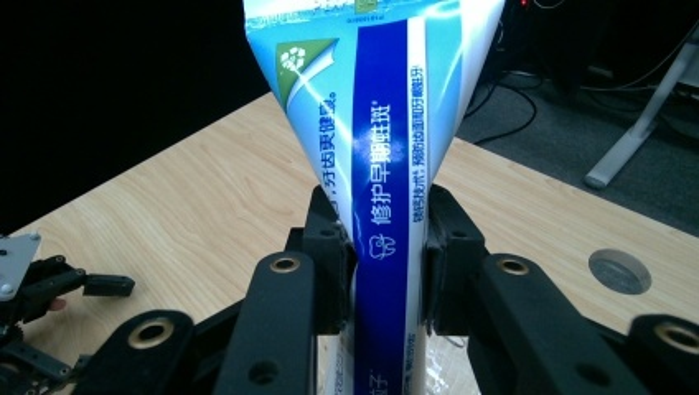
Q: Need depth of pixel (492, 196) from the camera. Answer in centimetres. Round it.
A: Around 41 cm.
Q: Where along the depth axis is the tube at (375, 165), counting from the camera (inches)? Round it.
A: Around 3 in.
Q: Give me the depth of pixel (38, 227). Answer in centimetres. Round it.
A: Around 44 cm.
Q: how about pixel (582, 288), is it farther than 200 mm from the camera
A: Yes.
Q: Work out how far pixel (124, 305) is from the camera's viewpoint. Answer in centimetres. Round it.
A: Around 35 cm.
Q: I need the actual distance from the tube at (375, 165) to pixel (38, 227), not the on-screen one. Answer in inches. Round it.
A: Around 21 in.
